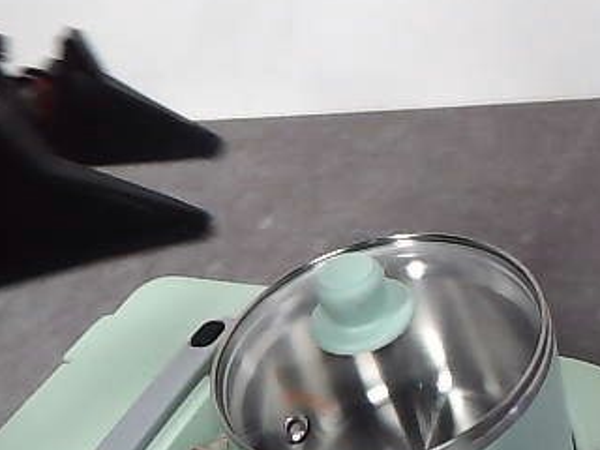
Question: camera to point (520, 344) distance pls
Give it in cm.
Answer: ~35.7cm

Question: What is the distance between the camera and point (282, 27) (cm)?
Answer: ~90.7cm

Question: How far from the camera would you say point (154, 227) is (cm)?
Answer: ~31.3cm

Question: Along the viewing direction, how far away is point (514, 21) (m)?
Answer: ~0.781m

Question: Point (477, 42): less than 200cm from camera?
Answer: Yes

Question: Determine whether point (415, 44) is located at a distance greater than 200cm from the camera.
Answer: No

